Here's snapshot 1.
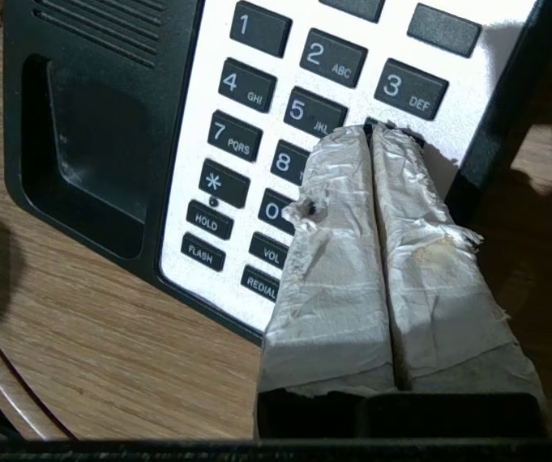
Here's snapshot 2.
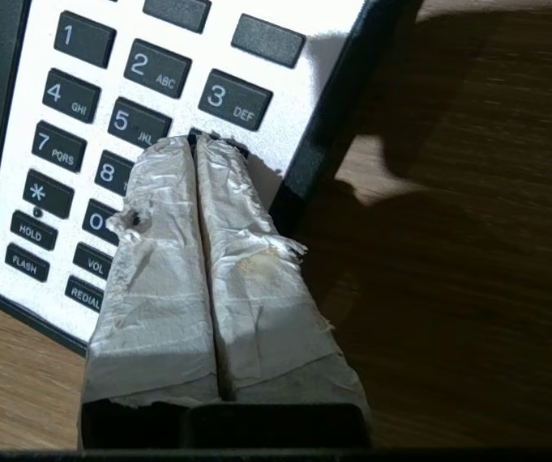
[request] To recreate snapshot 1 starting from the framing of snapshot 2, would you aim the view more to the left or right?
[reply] Left
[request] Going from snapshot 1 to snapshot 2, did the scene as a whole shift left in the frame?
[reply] Yes
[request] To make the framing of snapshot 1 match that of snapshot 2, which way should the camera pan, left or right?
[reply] Right
